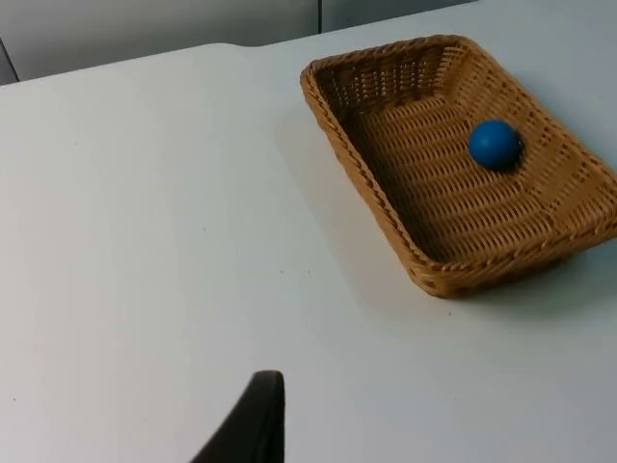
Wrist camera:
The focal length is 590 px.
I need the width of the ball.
about 0.051 m
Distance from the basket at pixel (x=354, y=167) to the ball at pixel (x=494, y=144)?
about 0.152 m
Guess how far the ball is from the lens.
about 0.564 m
